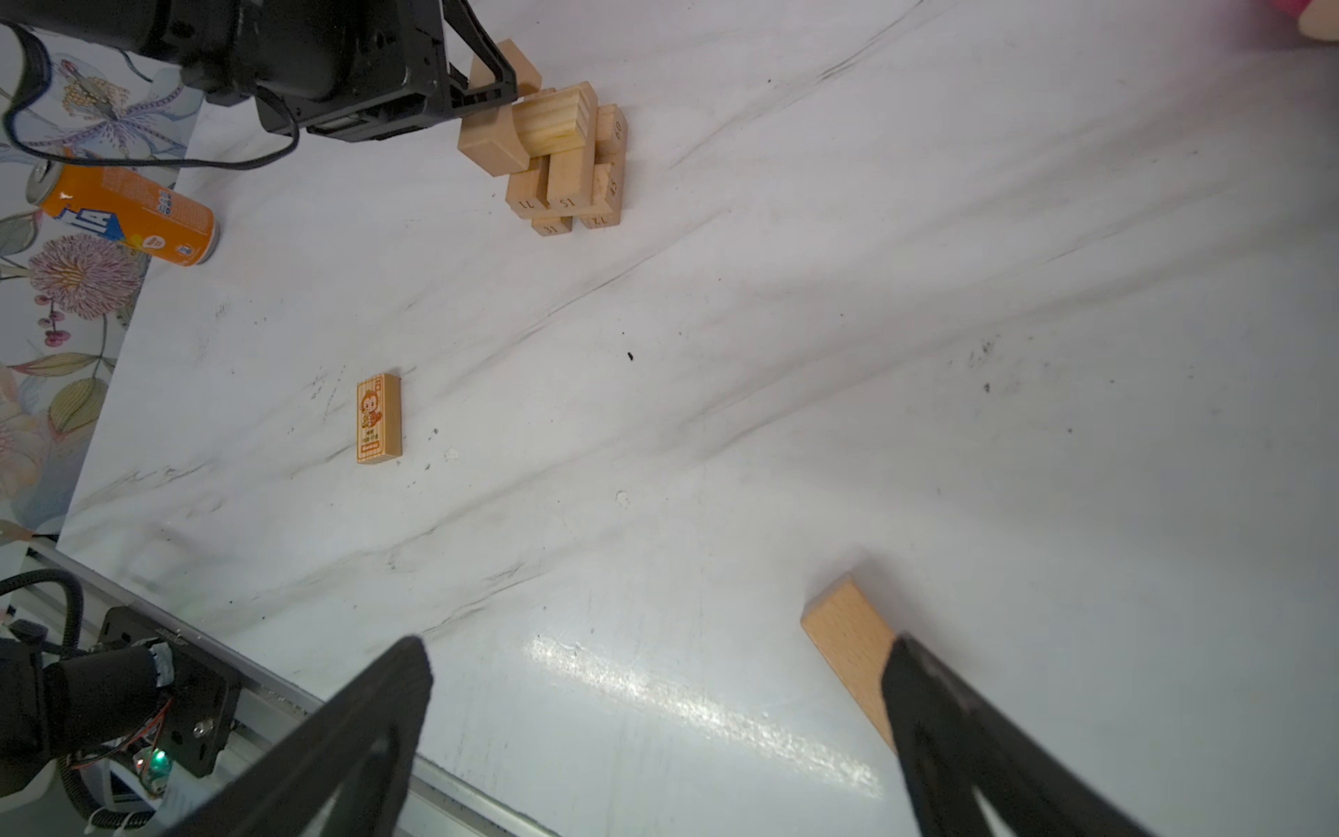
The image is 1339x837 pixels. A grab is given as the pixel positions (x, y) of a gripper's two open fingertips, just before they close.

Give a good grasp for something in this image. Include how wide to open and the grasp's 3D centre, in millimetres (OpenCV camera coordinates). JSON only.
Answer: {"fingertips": [[353, 447], [417, 397]], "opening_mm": 71, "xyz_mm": [-207, 20, 361]}

